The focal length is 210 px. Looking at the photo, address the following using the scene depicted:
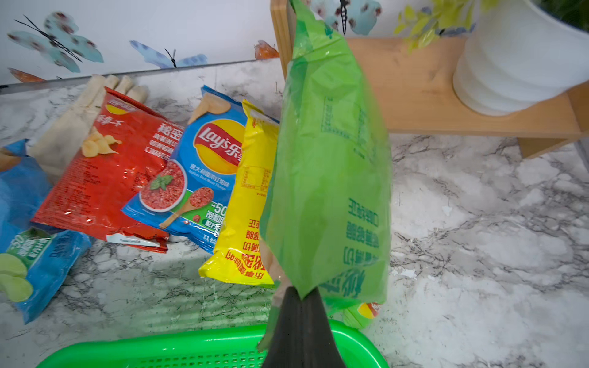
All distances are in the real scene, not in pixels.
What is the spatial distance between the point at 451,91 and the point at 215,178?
0.340 metres

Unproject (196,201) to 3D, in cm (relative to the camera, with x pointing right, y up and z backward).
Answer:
(-12.6, -2.3, -26.1)

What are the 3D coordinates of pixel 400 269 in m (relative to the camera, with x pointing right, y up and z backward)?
(0.148, -0.115, -0.291)

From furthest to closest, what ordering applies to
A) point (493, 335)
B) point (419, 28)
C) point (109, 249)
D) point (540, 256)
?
1. point (109, 249)
2. point (540, 256)
3. point (493, 335)
4. point (419, 28)

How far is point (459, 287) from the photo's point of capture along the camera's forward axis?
0.280 metres

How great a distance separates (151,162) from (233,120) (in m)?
0.127

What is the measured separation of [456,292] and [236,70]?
504 millimetres

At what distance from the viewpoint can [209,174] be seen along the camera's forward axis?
27.2 centimetres

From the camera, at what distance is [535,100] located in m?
0.222

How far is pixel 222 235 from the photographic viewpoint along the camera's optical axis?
0.224 meters

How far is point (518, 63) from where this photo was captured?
198mm

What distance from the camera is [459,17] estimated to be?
0.646 ft

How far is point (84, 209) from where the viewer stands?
0.265 m

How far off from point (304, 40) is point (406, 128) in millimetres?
202

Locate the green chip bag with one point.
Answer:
(328,178)

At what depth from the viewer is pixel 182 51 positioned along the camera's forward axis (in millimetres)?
412

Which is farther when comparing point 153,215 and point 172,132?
point 172,132
